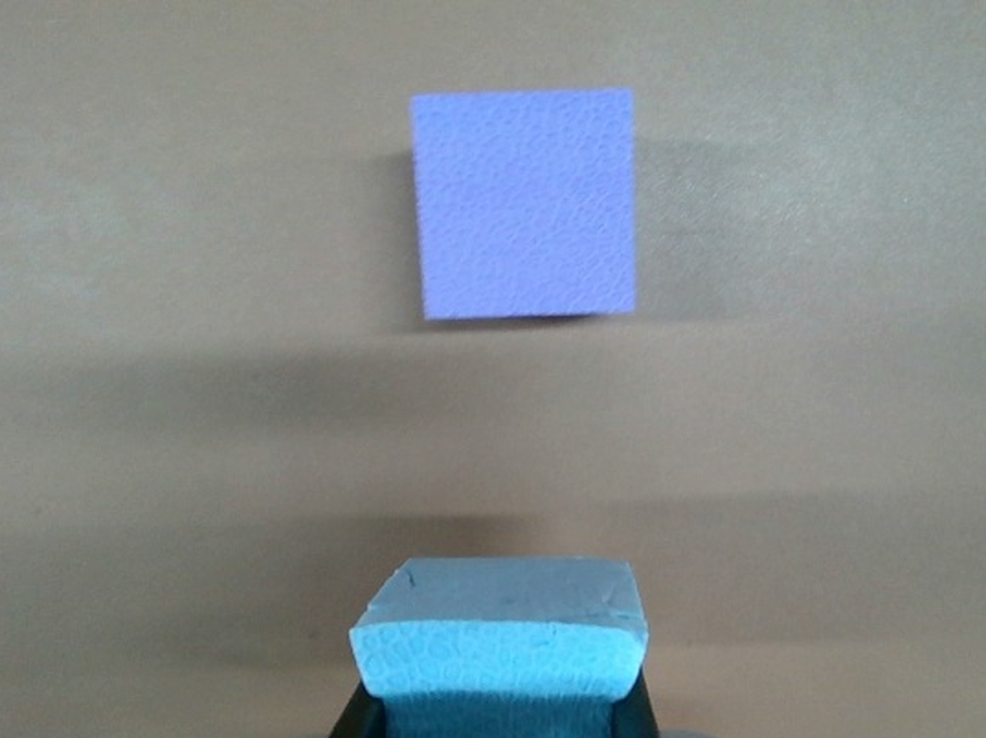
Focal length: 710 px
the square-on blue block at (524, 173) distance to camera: 18.4 cm
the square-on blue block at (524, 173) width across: 5.6 cm
